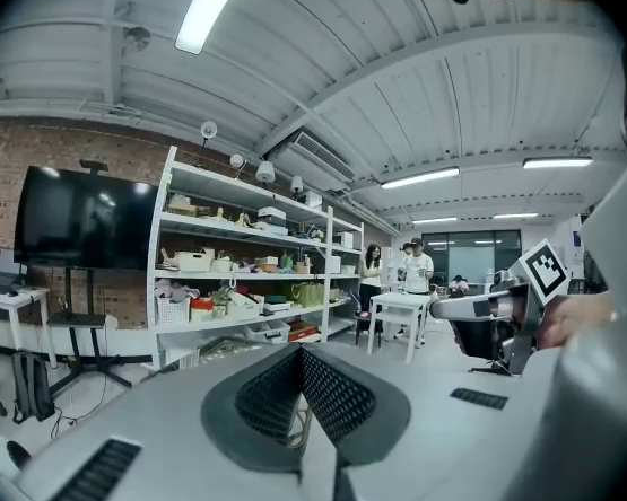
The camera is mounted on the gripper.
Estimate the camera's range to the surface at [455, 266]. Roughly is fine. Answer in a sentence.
The surface at [455, 266] is at a depth of 5.0 m.
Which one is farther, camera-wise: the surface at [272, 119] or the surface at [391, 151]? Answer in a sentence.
Measured from the camera, the farther of the surface at [272, 119] and the surface at [391, 151] is the surface at [391, 151].
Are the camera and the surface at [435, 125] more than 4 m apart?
No
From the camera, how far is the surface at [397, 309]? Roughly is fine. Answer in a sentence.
The picture puts the surface at [397, 309] at a depth of 2.2 m.
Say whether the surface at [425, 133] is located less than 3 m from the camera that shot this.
Yes
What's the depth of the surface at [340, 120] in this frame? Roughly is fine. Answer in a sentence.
The surface at [340, 120] lies at roughly 1.8 m from the camera.
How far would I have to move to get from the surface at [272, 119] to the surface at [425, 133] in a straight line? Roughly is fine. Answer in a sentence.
The distance separating the surface at [272, 119] and the surface at [425, 133] is roughly 2.0 m.
